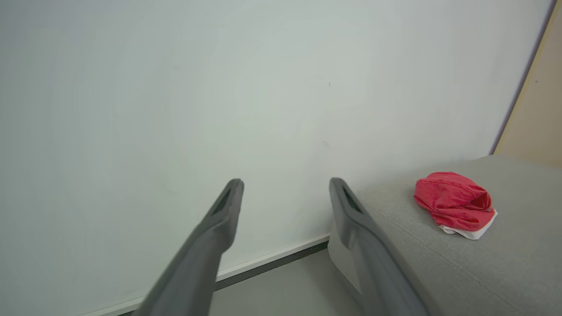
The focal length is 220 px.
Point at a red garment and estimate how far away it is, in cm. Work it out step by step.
Location: (454, 204)
Opposite edges: (434, 220), (474, 182)
Span in pixels = √((474 - 434)² + (220 - 182)²) = 55 px
Actual span ≈ 11.7 cm
Distance = focal length × actual span / span in pixels = 220 × 11.7 / 55 = 46.8 cm
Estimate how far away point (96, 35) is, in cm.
31.4
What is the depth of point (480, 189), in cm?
43.6
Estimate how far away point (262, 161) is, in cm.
55.2
